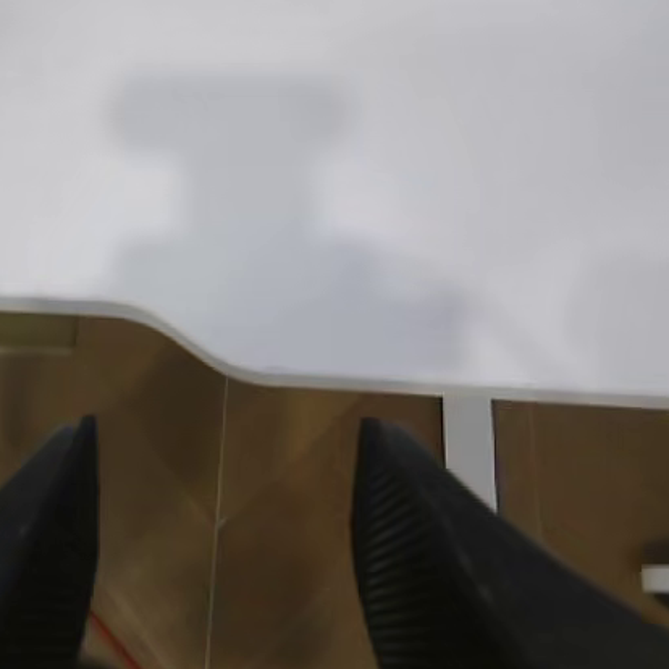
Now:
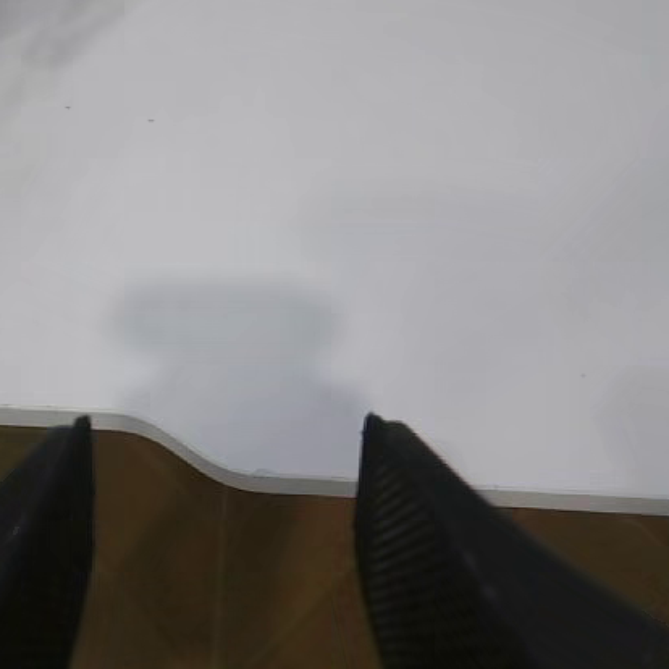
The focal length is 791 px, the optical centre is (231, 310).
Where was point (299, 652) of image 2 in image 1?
[300, 482]
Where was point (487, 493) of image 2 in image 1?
[514, 390]
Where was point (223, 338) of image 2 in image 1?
[230, 215]
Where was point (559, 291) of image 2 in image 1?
[611, 160]
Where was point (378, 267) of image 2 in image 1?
[407, 131]
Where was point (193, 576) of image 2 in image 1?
[198, 412]
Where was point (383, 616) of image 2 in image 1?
on the gripper
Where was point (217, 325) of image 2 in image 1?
[222, 200]
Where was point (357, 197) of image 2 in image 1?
[386, 44]
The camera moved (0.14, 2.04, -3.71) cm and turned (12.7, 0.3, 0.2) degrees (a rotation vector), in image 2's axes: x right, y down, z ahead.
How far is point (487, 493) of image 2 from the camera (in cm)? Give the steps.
Match in image 1: (514, 390)
Lens distortion: small
Without the rotation = (514, 390) rotated by (-12.7, -0.3, -0.2) degrees = (524, 573)
Parallax in y = 573 - 493 = 80 px
Pixels from centre = 573 - 310 = 263 px
Depth = (focal length × move down - pixels from centre × move ahead) / parallax = (791 × 2.04 - 263 × (-3.71)) / 80 = (1613.64 - (-975.73)) / 80 = 2589.37 / 80 = 32.4 cm
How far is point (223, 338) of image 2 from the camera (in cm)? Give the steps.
Match in image 1: (230, 215)
Lens distortion: small
Without the rotation = (230, 215) rotated by (-12.7, -0.3, -0.2) degrees = (226, 391)
Parallax in y = 391 - 338 = 53 px
Pixels from centre = 391 - 310 = 81 px
Depth = (focal length × move down - pixels from centre × move ahead) / parallax = (791 × 2.04 - 81 × (-3.71)) / 53 = (1613.64 - (-300.51)) / 53 = 1914.15 / 53 = 36.1 cm
